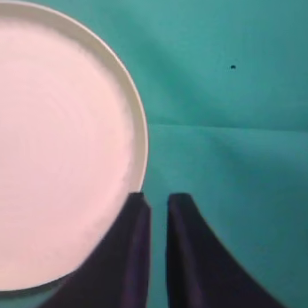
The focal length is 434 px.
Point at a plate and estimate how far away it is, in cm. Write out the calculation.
Position in the image: (8, 146)
Edges: (11, 0), (11, 290)
Size in the image = 290 - 0 = 290 px
Physical size ≈ 19.8 cm
Depth = focal length * physical size / size in the image = 434 * 19.8 / 290 = 29.6 cm
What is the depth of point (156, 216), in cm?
31.9
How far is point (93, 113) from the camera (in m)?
0.32
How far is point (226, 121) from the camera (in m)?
0.33
